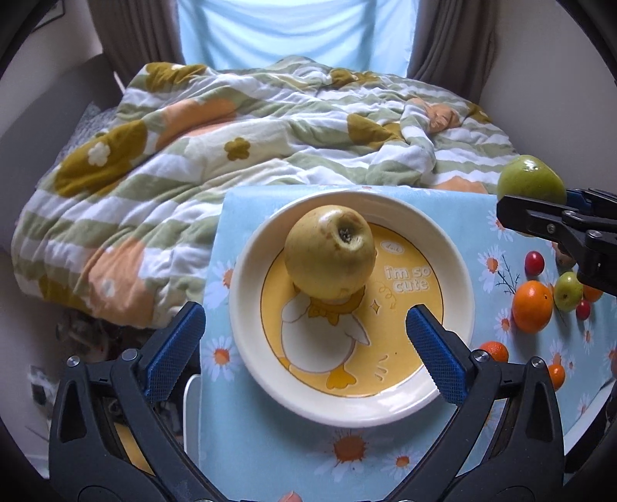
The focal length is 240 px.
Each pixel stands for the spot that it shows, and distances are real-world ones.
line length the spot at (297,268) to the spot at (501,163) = 824 mm
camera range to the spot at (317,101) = 664 mm
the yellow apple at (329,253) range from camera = 153 mm
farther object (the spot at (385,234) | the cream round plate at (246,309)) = the spot at (385,234)
